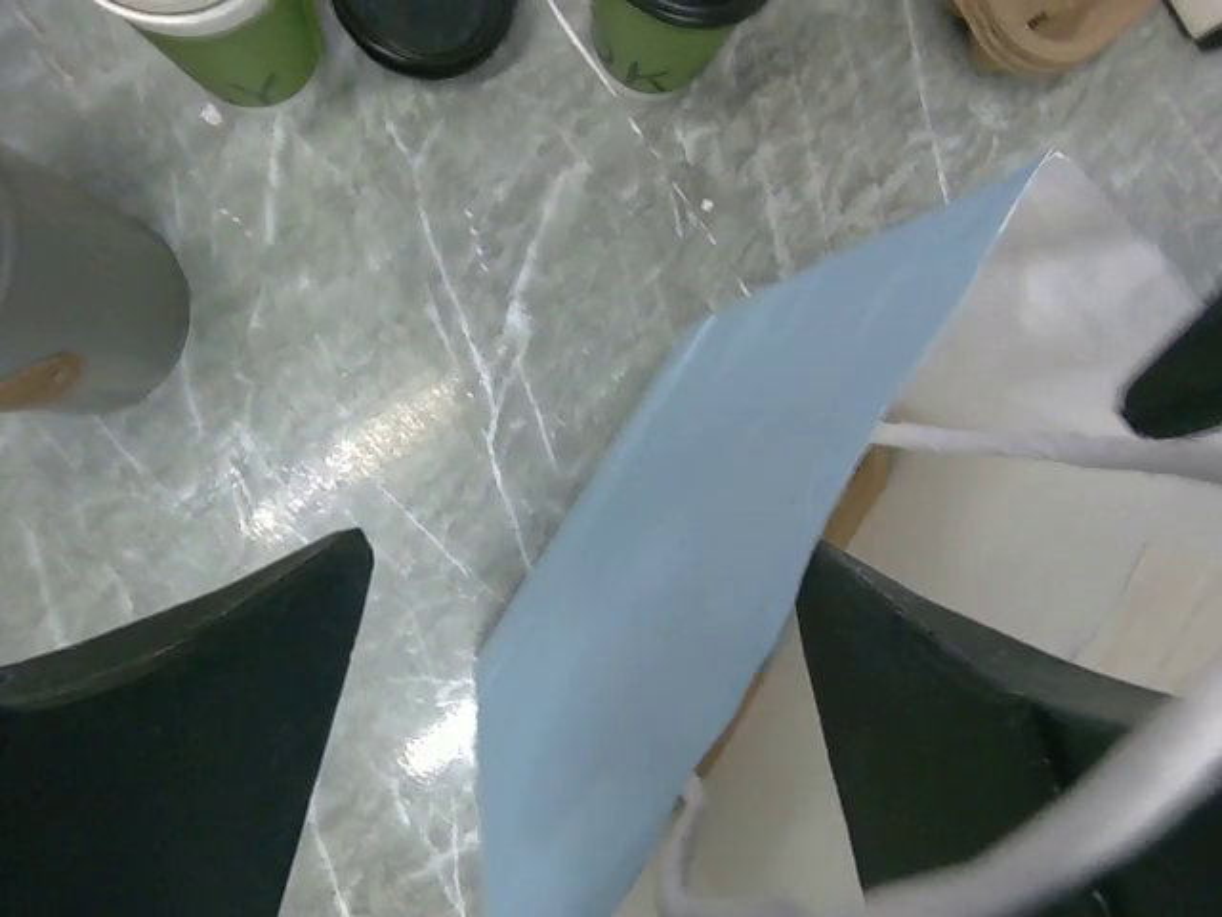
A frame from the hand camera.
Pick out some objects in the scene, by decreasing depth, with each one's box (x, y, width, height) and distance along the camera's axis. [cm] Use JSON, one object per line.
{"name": "green paper cup", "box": [592, 0, 176, 96], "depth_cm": 33.5}
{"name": "green paper cup", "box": [95, 0, 228, 107], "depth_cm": 30.7}
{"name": "gray canister", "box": [0, 147, 189, 266], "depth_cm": 29.2}

